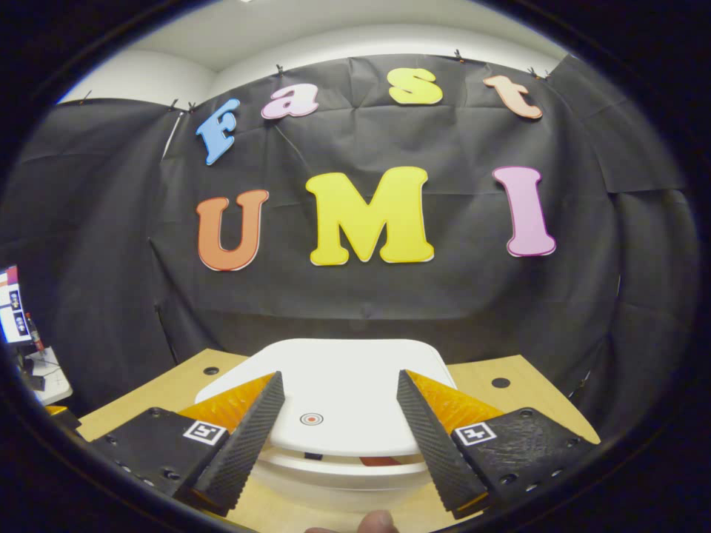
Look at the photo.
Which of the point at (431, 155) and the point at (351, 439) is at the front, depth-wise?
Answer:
the point at (351, 439)
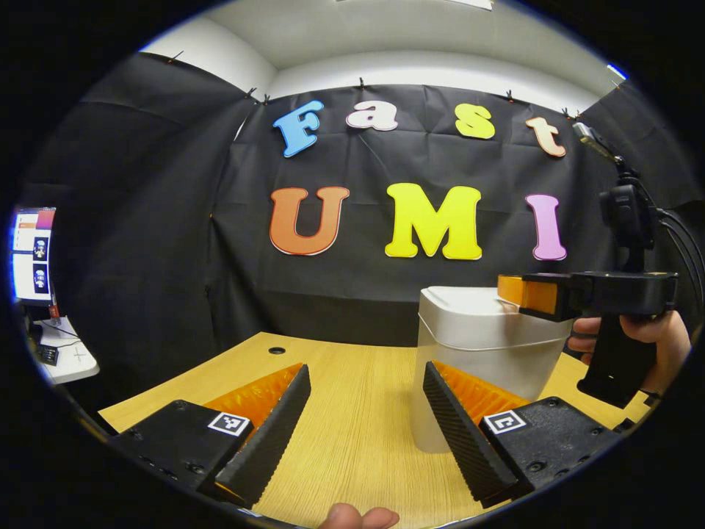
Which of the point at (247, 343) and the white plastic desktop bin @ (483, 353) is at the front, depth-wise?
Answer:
the white plastic desktop bin @ (483, 353)
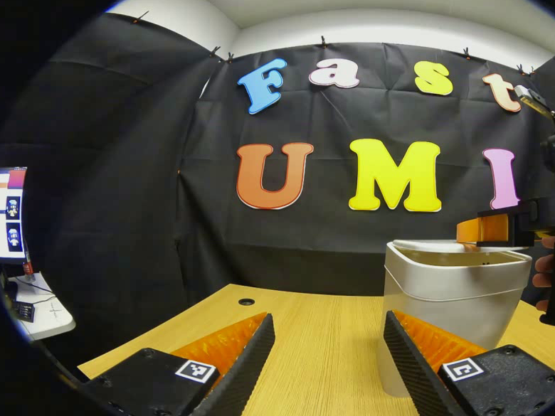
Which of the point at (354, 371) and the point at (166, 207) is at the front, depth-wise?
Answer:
the point at (354, 371)
